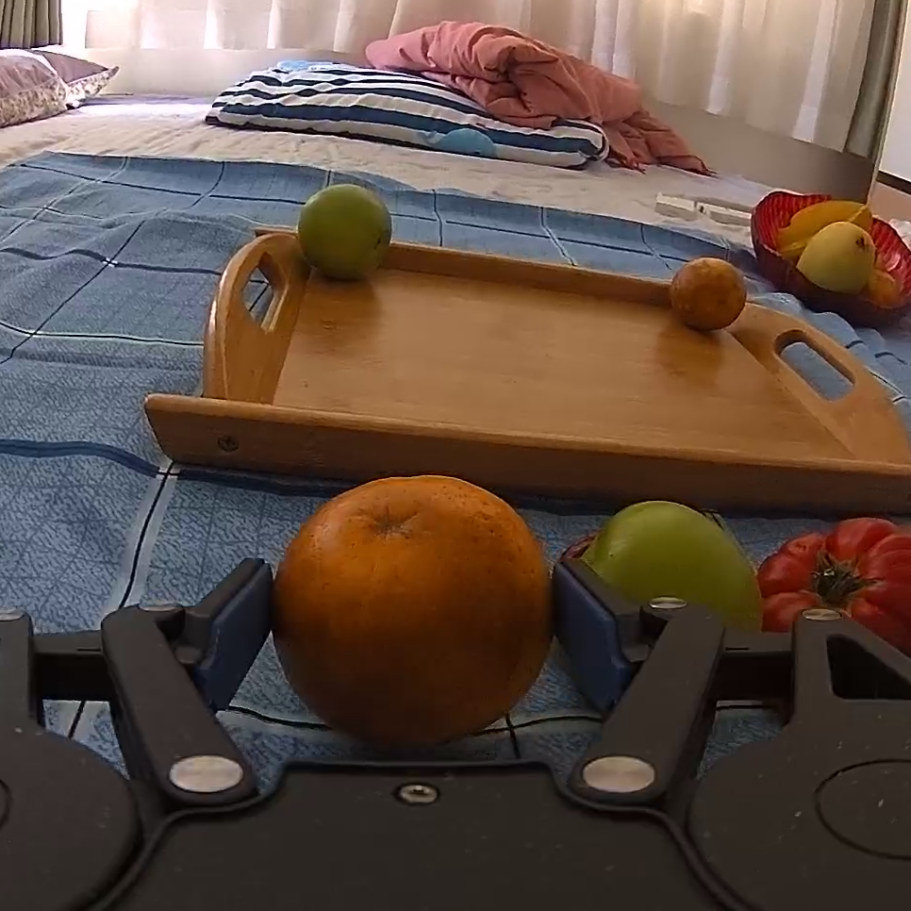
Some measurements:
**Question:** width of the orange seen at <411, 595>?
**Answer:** around 2.1 inches

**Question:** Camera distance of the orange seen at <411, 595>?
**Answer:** around 4.8 inches

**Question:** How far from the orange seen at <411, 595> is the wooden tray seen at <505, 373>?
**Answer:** around 9.2 inches

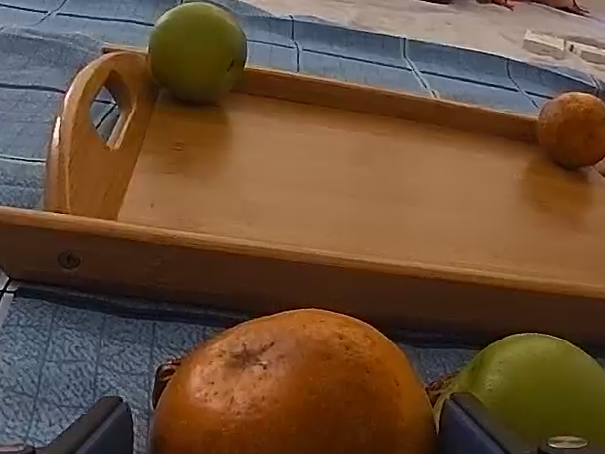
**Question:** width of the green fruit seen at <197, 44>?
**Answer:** around 2.2 inches

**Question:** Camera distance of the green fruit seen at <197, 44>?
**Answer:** around 16.2 inches

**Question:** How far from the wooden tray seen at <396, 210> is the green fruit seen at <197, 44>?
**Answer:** around 6.0 inches

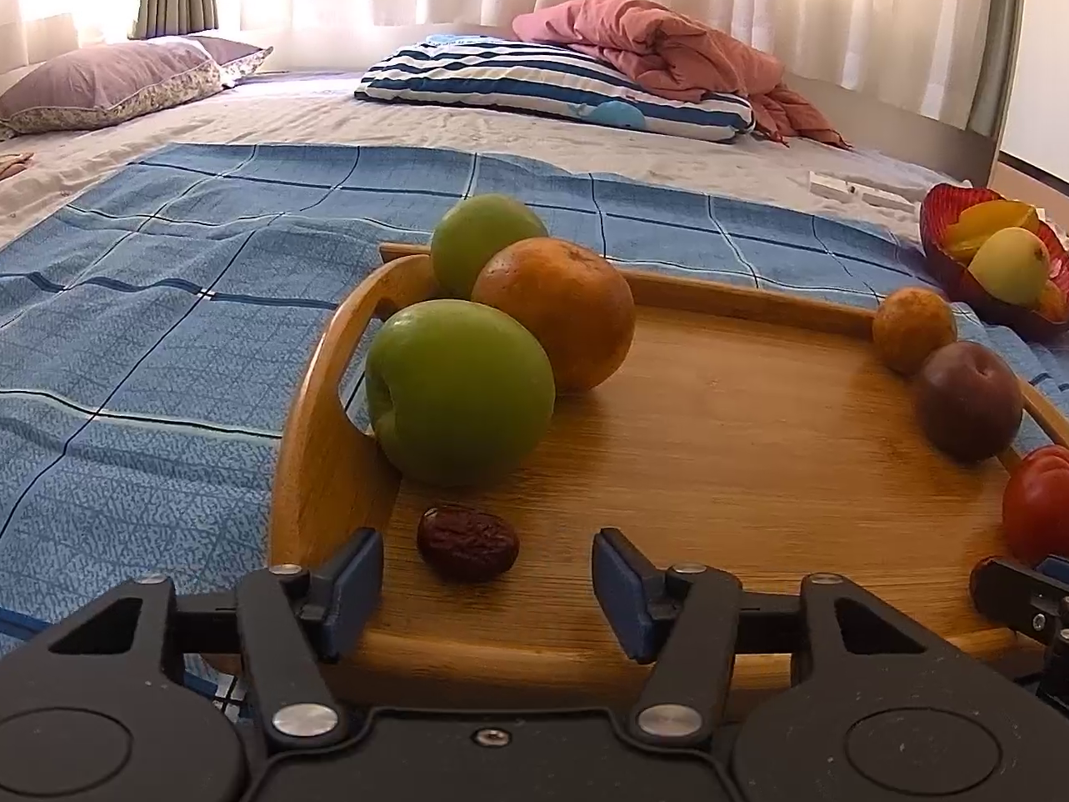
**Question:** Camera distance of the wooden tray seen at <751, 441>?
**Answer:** around 9.5 inches

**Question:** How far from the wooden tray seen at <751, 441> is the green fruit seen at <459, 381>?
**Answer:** around 5.3 inches

